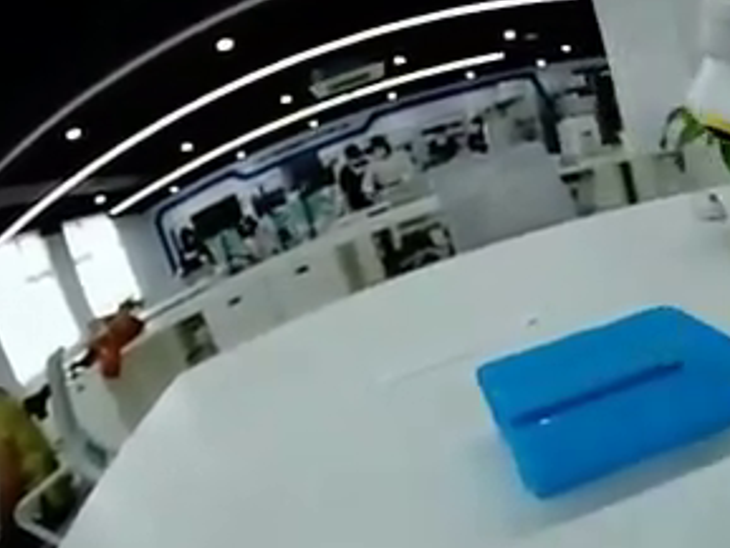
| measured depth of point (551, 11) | 507.2 cm |
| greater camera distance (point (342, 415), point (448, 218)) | point (448, 218) |
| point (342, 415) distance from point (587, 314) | 29.4 cm |
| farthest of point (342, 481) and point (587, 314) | point (587, 314) |
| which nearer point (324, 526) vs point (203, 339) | point (324, 526) |
